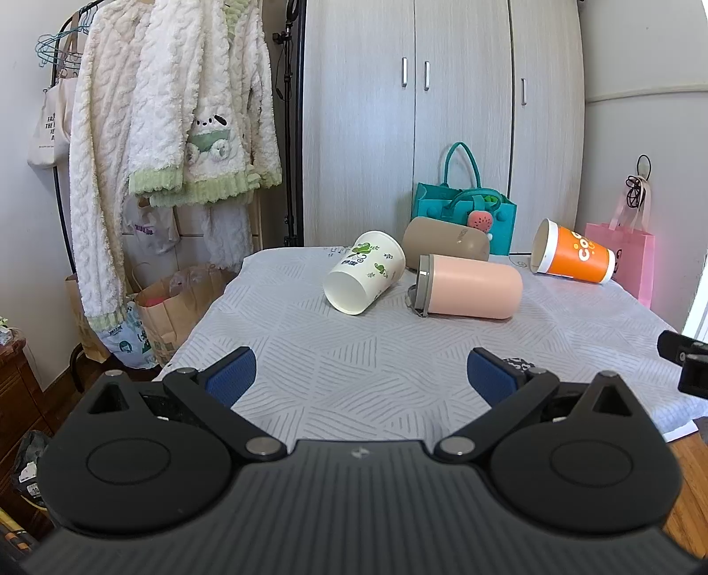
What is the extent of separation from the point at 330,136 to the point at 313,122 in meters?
0.07

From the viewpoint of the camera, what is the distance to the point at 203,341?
27.7 cm

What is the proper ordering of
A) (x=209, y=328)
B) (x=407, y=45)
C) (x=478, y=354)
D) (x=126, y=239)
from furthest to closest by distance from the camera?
(x=126, y=239)
(x=407, y=45)
(x=209, y=328)
(x=478, y=354)

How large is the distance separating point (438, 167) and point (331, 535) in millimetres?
1057

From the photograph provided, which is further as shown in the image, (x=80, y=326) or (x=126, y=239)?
(x=126, y=239)

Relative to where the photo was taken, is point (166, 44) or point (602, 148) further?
point (602, 148)

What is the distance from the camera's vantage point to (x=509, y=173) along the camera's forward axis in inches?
39.79

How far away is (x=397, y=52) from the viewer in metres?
0.85

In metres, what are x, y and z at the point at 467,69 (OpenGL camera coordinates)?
(0.349, 0.658, -0.873)

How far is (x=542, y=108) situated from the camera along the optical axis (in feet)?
3.04

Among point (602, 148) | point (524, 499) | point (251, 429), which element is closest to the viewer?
point (524, 499)

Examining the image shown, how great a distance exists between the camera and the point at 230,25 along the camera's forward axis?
60.7cm

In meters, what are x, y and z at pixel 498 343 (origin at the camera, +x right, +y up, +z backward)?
(0.134, -0.066, -0.292)

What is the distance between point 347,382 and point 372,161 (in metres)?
0.85

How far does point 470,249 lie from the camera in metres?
0.38

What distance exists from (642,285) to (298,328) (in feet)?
3.05

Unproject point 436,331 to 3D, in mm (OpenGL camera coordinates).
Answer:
(77, -56, -314)

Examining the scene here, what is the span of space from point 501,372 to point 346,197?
0.94m

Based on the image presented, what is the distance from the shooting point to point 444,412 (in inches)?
8.21

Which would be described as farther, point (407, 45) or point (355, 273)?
point (407, 45)

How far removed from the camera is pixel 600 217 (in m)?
0.95

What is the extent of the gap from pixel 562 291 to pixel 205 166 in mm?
713

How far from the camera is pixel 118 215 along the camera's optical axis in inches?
27.20
